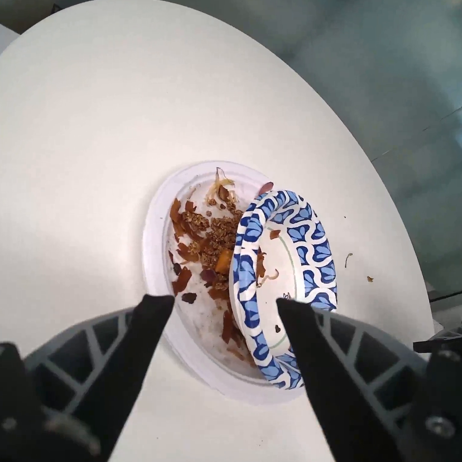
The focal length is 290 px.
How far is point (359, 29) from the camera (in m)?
0.705
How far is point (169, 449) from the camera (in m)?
0.198
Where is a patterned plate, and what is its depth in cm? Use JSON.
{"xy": [281, 226], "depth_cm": 31.7}
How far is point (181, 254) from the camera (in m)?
0.272
